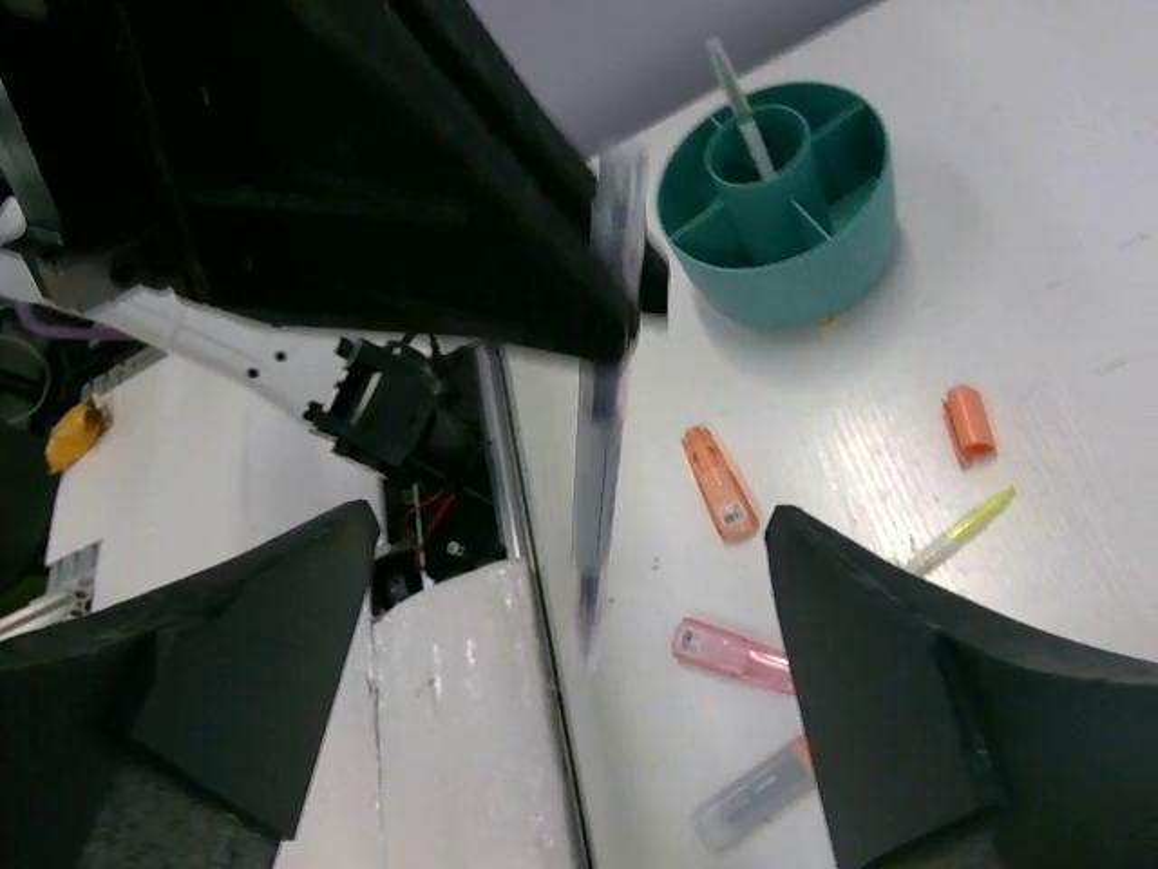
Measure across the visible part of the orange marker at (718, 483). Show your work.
True span ≈ 8.4 cm
Endpoints: (691, 430), (745, 537)
Span in the image = √((745 - 691)² + (537 - 430)²) = 120 px
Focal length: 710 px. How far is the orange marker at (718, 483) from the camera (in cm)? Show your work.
Depth = focal length · true span / span in the image = 710 · 8.4 / 120 = 49.7 cm
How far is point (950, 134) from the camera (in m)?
0.510
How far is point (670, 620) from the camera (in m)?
0.462
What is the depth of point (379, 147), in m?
0.116
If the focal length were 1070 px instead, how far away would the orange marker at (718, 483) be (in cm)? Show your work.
Depth = focal length · true span / span in the image = 1070 · 8.4 / 120 = 74.9 cm
